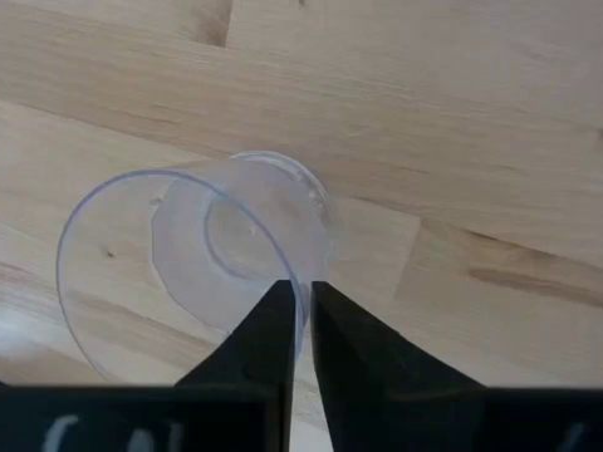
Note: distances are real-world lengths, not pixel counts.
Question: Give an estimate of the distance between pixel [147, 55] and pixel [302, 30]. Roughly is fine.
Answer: ~7cm

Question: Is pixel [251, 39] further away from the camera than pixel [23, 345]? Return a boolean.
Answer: False

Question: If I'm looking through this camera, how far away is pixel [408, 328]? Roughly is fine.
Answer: ~18cm

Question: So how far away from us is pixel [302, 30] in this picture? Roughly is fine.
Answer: ~16cm

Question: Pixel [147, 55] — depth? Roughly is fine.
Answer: ~17cm

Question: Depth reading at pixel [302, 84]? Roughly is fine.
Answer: ~16cm

